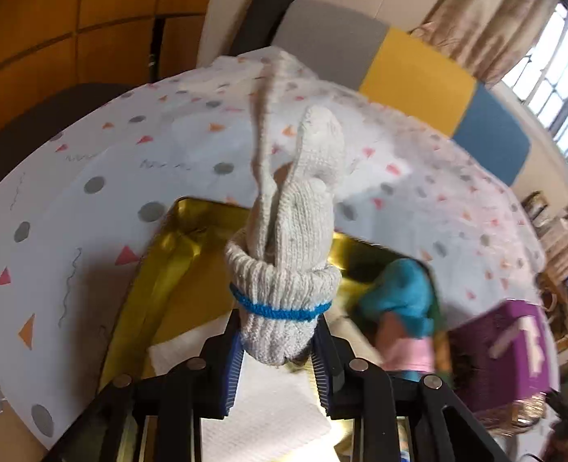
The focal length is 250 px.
Is the gold box near (164, 259) at less than 0.09 m from the camera? Return a boolean.
False
Which of point (450, 134) and the white knit glove near (290, 251) is the camera farther from?
Point (450, 134)
What distance is point (181, 256) from the camera at? Use metres.
0.225 m
Find the distance between the gold box near (164, 259) and the white knit glove near (290, 251). Use metres.
0.160 m
How far back from the lens is point (427, 350)? Use metres.
0.177 m
I want the depth gap: how far behind point (111, 227) is point (130, 177)? Use metres.
0.049 m
How far is point (111, 227) located from point (430, 240)? Use metres.
0.465 m
